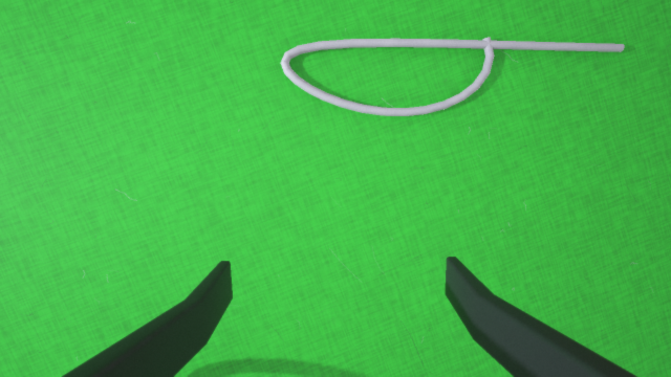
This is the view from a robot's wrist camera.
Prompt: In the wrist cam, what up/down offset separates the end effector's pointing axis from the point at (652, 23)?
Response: Up 131 mm

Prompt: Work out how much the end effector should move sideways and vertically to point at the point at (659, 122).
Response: Right 258 mm and up 55 mm

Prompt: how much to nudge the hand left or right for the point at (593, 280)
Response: Right 207 mm

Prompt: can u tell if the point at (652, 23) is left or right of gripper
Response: Right

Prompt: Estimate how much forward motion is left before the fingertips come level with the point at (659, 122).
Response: Approx. 171 mm

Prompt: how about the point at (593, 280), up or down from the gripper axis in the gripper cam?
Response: Down

